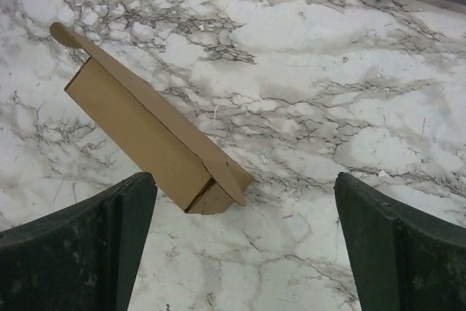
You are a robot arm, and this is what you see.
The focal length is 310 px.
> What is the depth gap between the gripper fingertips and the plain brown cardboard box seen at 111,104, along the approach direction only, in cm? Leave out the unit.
12.6
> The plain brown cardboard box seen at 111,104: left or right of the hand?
left
